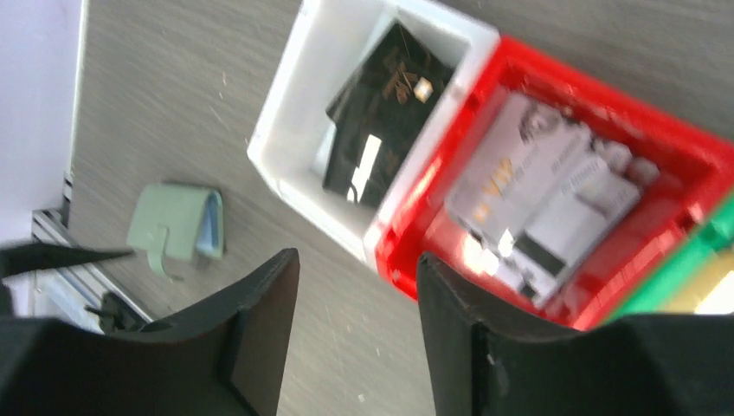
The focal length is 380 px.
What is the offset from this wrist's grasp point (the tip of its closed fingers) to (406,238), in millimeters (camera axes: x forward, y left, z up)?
(94, -32, 1)

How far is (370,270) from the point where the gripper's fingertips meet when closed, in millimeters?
188

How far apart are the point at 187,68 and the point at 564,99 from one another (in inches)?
14.37

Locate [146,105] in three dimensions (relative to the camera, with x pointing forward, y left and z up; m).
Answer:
(0.434, 0.252, 0.125)

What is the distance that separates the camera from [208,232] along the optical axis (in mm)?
403

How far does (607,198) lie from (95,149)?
58.1 centimetres

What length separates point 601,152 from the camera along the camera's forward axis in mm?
223

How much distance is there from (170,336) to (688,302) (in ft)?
0.899

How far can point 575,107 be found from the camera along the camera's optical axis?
0.198 m

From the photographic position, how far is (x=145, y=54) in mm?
420

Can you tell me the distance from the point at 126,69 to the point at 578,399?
1.754 feet

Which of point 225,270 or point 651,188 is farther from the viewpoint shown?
point 225,270

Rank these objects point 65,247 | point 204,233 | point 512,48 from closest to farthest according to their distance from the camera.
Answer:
point 512,48, point 65,247, point 204,233

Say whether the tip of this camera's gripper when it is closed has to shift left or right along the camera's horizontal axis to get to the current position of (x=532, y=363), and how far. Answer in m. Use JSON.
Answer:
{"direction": "right", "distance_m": 0.026}

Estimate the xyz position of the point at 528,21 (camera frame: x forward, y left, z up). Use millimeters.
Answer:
(244, -109, 126)

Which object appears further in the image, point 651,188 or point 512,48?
point 651,188

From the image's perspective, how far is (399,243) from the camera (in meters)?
0.237

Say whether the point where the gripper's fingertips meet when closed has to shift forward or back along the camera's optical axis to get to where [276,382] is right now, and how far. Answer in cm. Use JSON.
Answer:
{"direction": "back", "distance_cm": 3.4}

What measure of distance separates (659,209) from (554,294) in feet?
0.292

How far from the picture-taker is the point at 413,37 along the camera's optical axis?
0.253 meters

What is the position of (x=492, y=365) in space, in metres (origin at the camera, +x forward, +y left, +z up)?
(0.065, -0.023, -0.027)

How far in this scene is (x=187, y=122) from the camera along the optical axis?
40.8 centimetres

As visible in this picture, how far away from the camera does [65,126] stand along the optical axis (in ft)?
1.903

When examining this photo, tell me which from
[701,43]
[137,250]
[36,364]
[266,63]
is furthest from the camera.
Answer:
[137,250]

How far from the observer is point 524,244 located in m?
0.248

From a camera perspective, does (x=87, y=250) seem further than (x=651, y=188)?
Yes

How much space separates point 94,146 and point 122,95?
0.318ft
